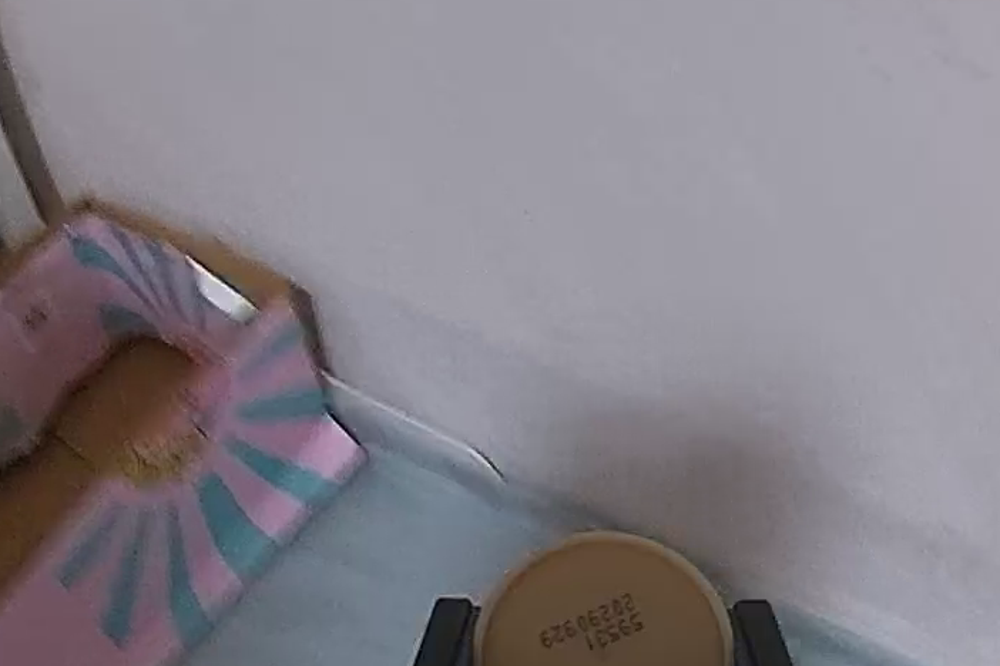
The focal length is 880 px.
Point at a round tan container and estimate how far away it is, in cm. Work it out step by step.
Pixel: (604, 658)
Endpoints: (473, 659), (734, 659)
Apparent size = 734 - 473 = 261 px
Real size: about 3.5 cm
Distance from the camera = focal length * real size / apparent size = 880 * 3.5 / 261 = 11.8 cm
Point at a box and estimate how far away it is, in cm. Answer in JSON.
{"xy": [27, 515], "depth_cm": 37.1}
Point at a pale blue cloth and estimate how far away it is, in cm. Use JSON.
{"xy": [383, 572], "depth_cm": 35.2}
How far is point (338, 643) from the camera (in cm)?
32.9
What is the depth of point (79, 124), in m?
0.35
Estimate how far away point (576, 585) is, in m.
0.12
